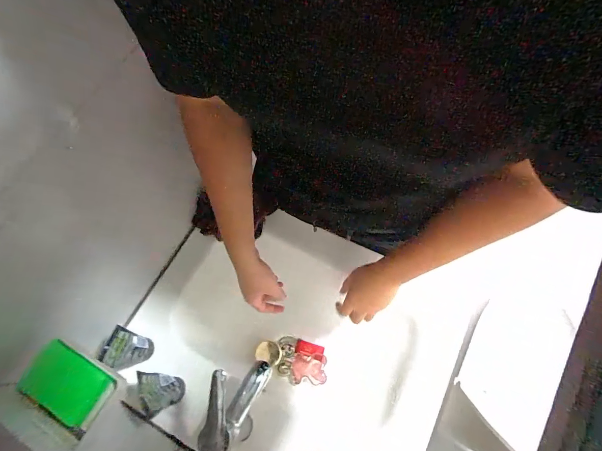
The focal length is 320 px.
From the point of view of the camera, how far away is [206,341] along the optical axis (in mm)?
681

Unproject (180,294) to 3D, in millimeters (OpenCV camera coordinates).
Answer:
(-254, 146, 666)

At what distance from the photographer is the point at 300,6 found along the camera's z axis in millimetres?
351

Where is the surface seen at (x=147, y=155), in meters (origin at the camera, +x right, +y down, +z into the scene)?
(-0.281, -0.128, 0.577)

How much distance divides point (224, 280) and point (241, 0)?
54.9 cm

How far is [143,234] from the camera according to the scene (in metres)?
0.614

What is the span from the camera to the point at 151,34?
31.5 centimetres

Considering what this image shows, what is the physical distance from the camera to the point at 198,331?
677mm

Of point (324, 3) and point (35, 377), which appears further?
point (35, 377)

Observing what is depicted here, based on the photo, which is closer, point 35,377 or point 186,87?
point 186,87

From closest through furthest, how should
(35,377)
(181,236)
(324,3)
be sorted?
(324,3), (35,377), (181,236)

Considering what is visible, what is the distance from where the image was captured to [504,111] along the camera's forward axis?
12.24 inches

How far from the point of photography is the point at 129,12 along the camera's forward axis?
29.4 cm

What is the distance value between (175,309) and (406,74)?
59.2 cm

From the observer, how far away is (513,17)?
283 mm

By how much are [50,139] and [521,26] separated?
574 mm

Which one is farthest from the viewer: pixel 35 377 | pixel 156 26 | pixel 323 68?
pixel 35 377

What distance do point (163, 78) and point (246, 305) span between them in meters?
0.527

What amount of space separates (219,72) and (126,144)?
0.258m

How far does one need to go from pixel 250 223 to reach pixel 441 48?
0.354 meters

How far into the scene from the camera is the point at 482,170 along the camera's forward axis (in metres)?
0.337

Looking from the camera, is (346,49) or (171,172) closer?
(346,49)

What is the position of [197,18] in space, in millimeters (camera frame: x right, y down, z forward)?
(-109, -218, 332)
